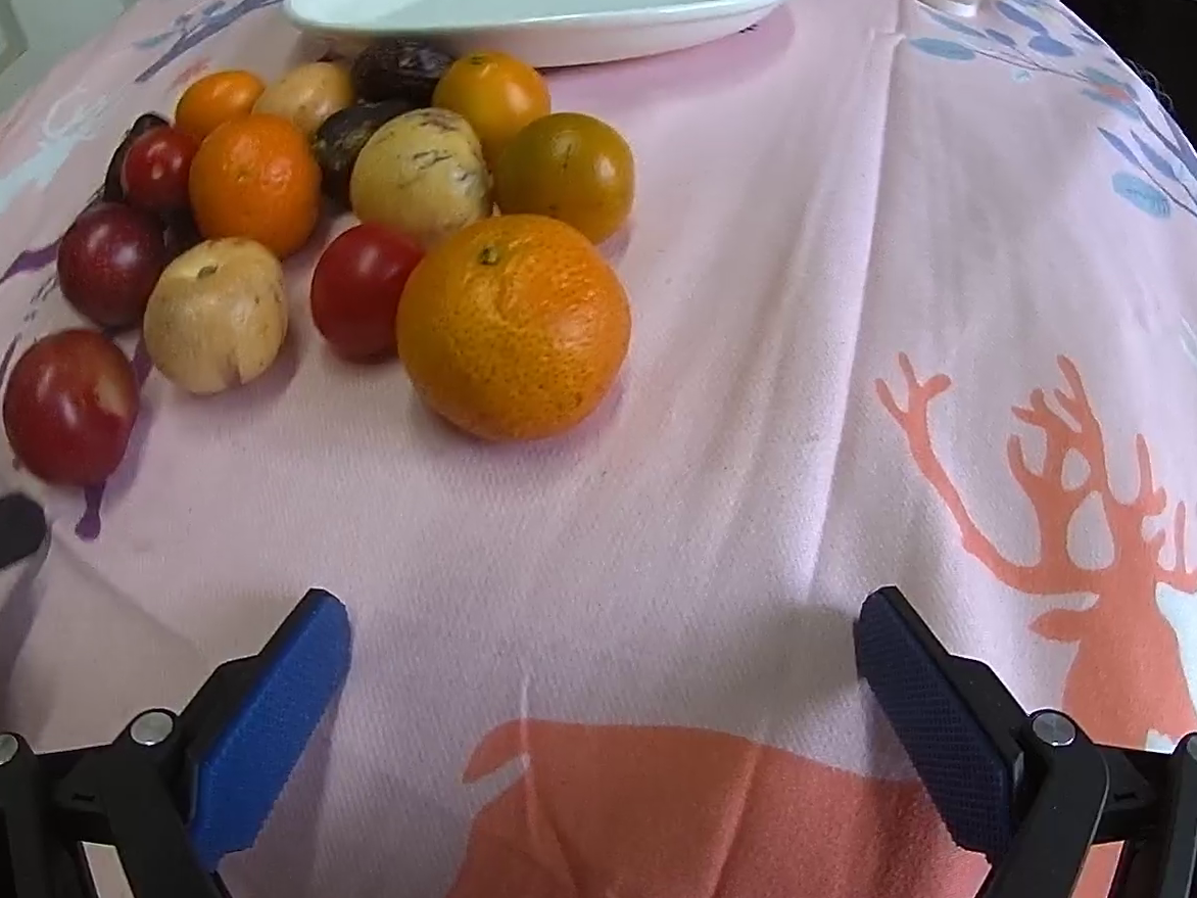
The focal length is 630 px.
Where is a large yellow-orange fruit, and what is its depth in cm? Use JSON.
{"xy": [512, 316], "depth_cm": 10.9}
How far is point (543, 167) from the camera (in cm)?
14.7
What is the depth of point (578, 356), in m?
0.114
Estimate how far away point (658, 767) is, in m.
0.097
